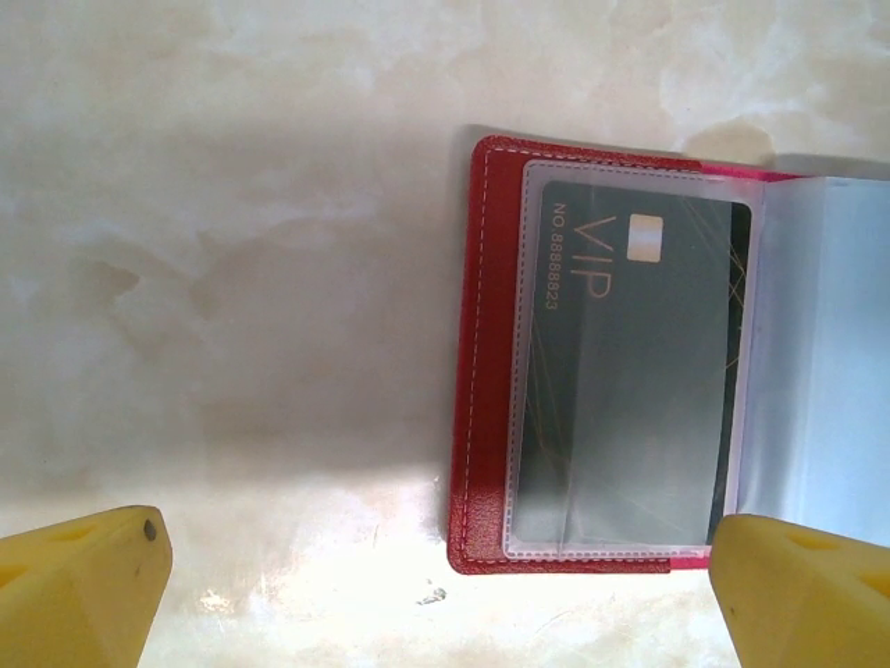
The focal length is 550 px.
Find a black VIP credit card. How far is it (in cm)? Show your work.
Location: (634, 340)
Edges: (615, 543), (648, 192)
Apparent size = √((648 − 615)² + (543 − 192)²) = 353 px
Physical size ≈ 8.6 cm
Depth = focal length × physical size ÷ apparent size = 550 × 8.6 ÷ 353 = 13.4 cm
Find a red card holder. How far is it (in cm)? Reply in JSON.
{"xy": [498, 156], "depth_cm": 12.9}
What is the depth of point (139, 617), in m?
0.085
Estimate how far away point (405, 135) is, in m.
0.130
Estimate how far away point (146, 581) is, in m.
0.087
